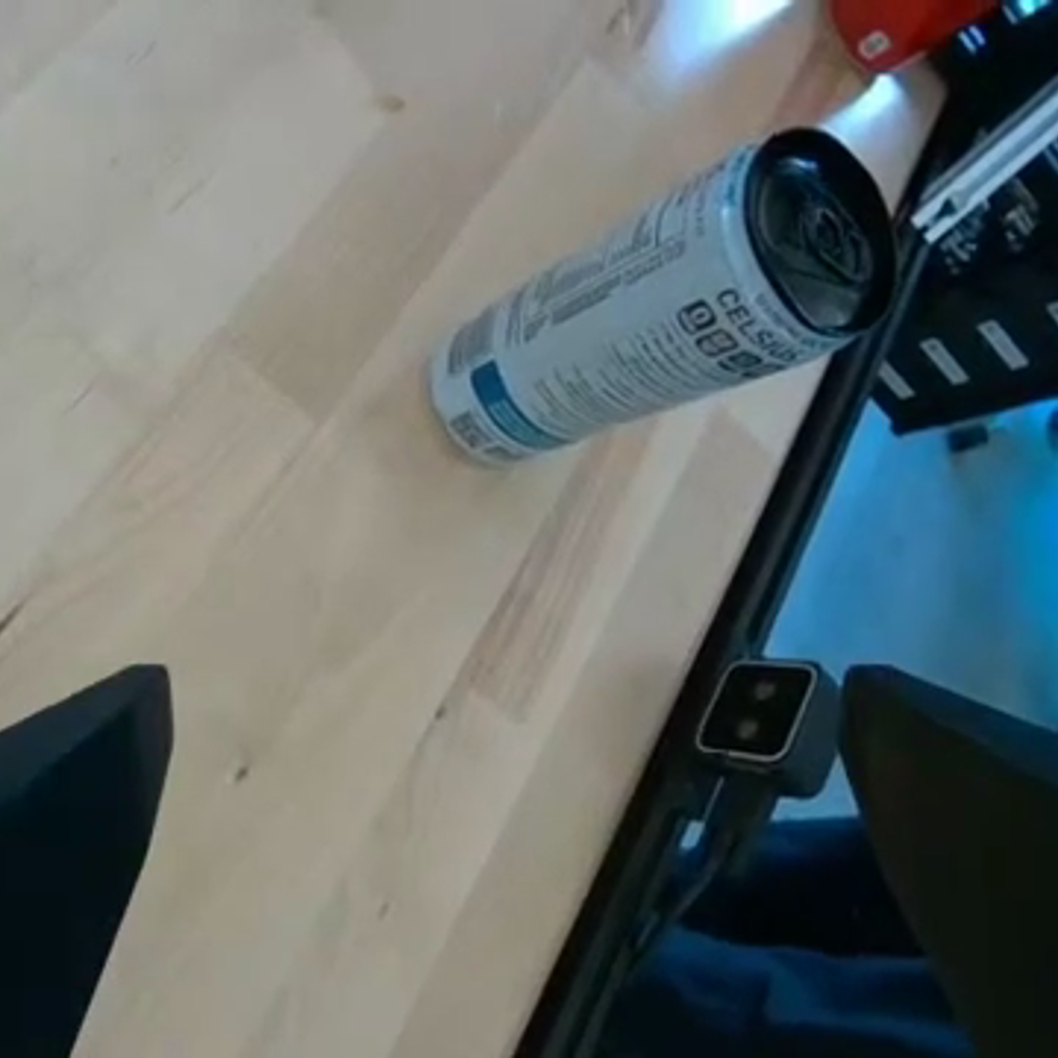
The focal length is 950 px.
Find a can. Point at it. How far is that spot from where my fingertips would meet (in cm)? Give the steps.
Where the fingertips would meet: at (496, 705), depth ≈ 11.0 cm
Can: at (736, 283), depth ≈ 23.0 cm
Forward = object depth - fingertip depth = 23.0 - 11.0 = 12.0 cm
Right of the fingertips ≈ 6.9 cm
Down from the fingertips ≈ -8.1 cm
Straight-line distance = √(forward² + right² + down²) = √(12.0² + 6.9² + (-8.1)²) = 16.0 cm
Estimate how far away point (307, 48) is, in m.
0.354
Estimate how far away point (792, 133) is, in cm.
23.5
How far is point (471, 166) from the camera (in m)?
0.383
